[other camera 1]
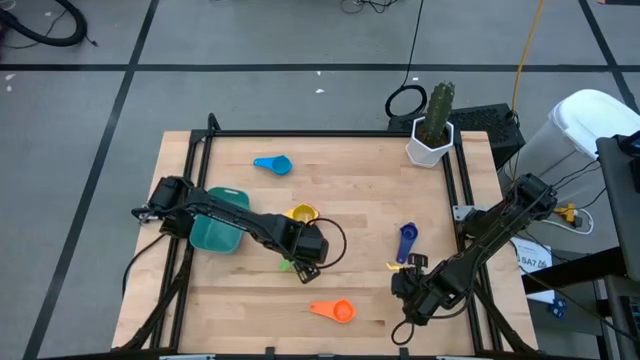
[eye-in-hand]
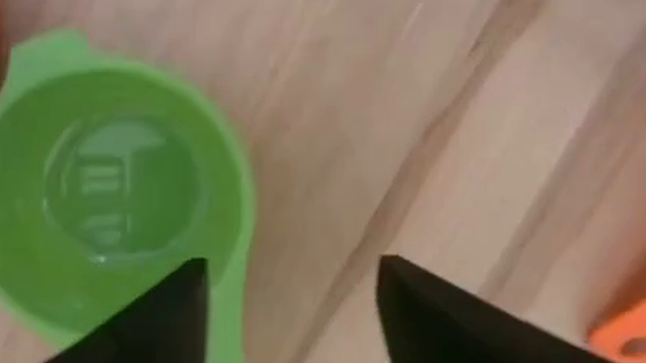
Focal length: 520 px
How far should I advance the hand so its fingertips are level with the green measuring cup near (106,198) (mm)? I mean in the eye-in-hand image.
~54 millimetres.
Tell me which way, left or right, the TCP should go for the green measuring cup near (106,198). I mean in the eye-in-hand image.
Left.
